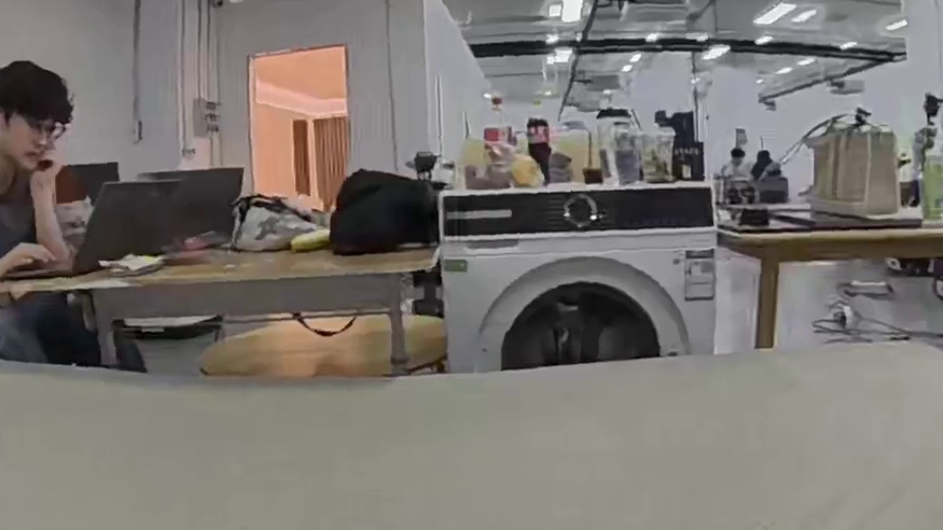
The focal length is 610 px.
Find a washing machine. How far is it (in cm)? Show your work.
Pixel: (553, 276)
Opposite edges: (443, 281), (715, 268)
Size in the image = √((715 − 443)² + (281 − 268)²) = 272 px
Physical size ≈ 58.1 cm
Depth = focal length × physical size ÷ size in the image = 610 × 58.1 ÷ 272 = 130.3 cm
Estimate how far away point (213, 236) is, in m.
1.49
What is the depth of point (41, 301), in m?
1.17
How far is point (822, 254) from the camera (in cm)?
119.3
